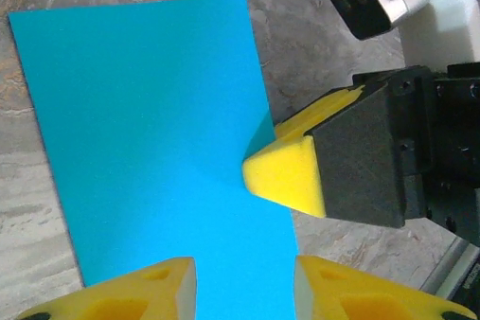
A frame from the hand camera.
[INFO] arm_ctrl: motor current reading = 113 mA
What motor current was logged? The logged motor current was 113 mA.
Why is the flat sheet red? It's blue, not red.
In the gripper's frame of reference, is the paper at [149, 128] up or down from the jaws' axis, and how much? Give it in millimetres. up by 8 mm
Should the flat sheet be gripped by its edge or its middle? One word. Edge
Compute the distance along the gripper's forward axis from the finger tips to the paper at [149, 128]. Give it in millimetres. 73 mm
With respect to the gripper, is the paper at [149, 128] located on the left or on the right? left
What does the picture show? A black gripper with a yellow tip reaches over a flat blue sheet on a grey, marbled surface, with two more yellow fingertips at the bottom edge.
